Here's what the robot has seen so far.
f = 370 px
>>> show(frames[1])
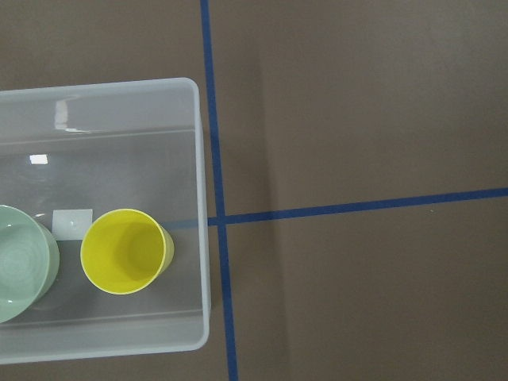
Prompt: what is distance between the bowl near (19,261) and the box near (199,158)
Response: 0.249 m

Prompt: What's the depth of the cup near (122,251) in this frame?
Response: 0.395 m

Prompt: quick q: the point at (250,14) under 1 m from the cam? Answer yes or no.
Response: yes

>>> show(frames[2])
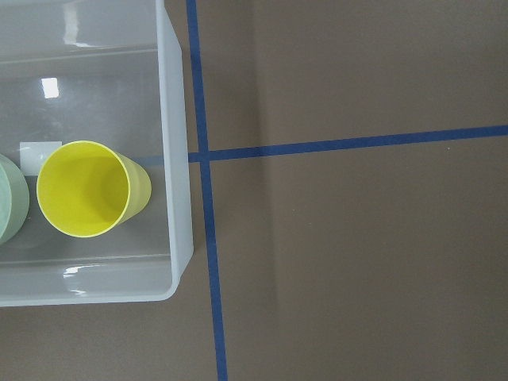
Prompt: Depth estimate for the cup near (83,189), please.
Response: 0.345 m

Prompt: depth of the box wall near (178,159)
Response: 0.315 m

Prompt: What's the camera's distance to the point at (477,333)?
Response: 0.358 m

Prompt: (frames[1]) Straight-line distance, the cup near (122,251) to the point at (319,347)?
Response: 0.235 m

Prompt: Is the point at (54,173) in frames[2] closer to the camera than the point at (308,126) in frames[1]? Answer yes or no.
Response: yes

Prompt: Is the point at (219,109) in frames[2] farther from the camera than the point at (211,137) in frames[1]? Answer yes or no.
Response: no

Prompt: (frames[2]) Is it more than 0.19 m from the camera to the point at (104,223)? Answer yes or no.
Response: yes

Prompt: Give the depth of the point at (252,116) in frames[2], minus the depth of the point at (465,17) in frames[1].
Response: -0.091 m

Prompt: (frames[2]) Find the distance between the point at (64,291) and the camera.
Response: 0.296 m

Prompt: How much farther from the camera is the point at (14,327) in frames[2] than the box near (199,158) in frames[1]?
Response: 0.051 m

